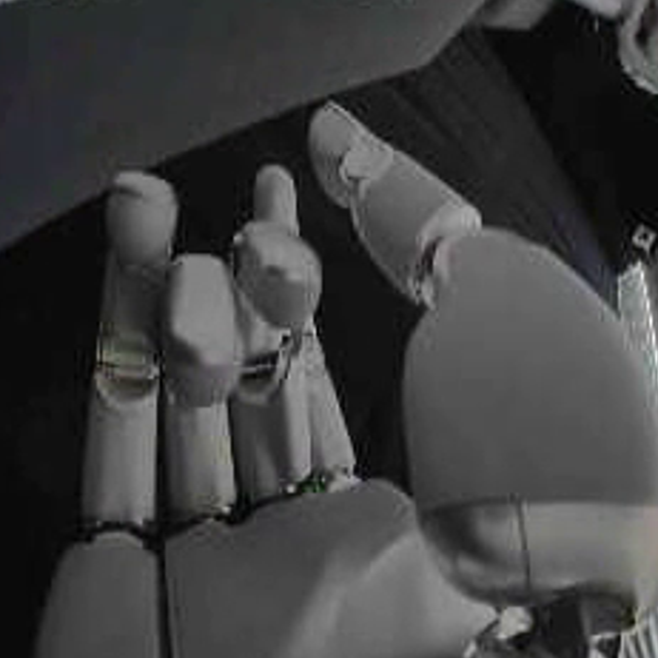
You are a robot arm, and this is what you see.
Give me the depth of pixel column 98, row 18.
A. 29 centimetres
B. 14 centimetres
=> B
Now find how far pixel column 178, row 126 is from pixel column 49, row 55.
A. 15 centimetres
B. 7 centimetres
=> A
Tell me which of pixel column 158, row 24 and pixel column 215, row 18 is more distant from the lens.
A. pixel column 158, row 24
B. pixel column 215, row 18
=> B
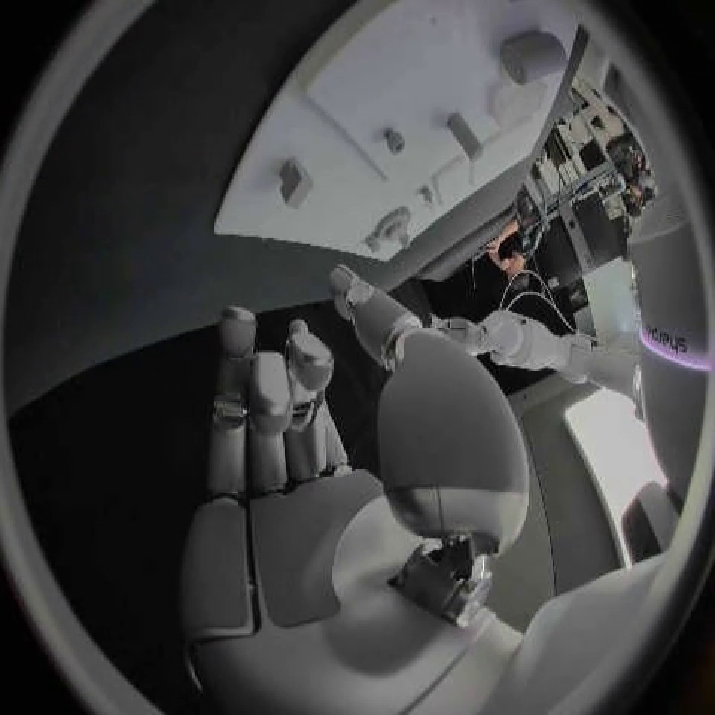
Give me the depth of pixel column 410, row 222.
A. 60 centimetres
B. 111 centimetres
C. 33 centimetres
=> C
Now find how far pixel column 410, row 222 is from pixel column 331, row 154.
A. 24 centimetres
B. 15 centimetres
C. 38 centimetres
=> A
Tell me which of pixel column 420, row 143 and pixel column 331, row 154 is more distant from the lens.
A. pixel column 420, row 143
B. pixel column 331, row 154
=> A
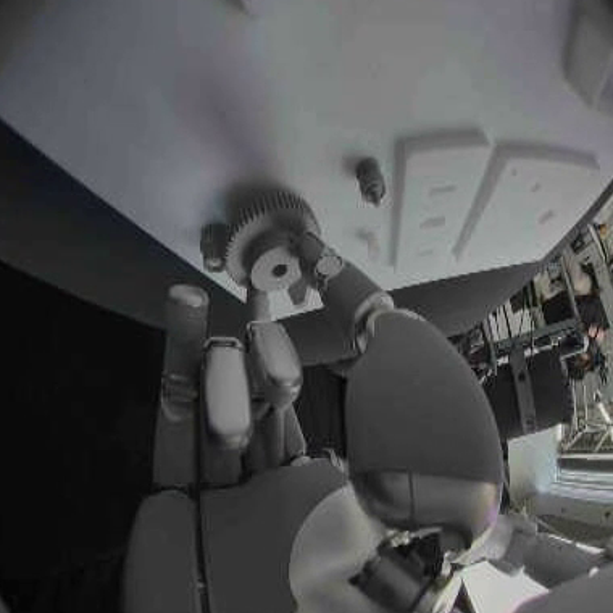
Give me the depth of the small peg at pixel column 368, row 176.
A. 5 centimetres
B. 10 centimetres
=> B
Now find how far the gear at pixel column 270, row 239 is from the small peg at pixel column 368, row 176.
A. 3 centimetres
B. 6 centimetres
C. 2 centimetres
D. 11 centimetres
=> B
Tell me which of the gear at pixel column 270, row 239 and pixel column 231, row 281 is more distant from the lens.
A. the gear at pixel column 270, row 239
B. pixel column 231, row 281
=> B
